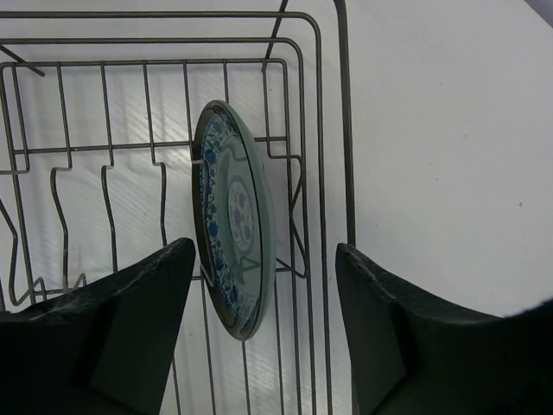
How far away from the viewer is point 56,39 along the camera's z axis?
257mm

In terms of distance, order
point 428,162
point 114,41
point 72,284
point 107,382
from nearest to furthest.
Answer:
point 107,382
point 114,41
point 72,284
point 428,162

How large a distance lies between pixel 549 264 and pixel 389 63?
10.42 inches

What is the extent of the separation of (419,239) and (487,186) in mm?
86

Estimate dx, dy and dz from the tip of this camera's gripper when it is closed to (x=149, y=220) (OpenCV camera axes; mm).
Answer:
(-102, -8, 139)

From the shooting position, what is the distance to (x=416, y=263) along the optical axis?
326mm

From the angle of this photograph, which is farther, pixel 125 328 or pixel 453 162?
pixel 453 162

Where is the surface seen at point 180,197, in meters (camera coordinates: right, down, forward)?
(-0.082, -0.011, 0.289)

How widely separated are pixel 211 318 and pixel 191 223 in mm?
88

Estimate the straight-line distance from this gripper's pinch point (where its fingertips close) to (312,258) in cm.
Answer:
16.8

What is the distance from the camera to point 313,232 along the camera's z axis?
0.308 m

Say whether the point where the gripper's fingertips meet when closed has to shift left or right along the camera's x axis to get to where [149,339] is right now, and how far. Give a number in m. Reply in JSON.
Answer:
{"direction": "left", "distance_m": 0.032}

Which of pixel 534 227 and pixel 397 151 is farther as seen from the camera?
pixel 534 227

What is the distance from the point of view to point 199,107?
28.3 centimetres

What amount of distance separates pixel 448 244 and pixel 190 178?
0.250 m

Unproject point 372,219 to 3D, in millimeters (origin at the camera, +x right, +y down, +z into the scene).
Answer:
(89, 8, 315)

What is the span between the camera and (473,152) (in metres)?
0.321

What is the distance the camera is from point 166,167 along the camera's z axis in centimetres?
28.5

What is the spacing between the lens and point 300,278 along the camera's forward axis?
312 mm

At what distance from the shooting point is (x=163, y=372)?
113 millimetres

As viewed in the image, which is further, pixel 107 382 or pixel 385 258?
pixel 385 258

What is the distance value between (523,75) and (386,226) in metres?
0.194

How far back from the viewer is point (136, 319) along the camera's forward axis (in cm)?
9.1

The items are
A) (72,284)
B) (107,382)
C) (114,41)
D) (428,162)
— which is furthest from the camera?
(428,162)

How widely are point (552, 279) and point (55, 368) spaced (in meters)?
0.438

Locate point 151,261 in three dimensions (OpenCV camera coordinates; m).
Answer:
(-0.042, 0.017, 0.114)

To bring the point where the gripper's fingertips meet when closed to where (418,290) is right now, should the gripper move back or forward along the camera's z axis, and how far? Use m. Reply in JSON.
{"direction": "back", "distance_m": 0.058}
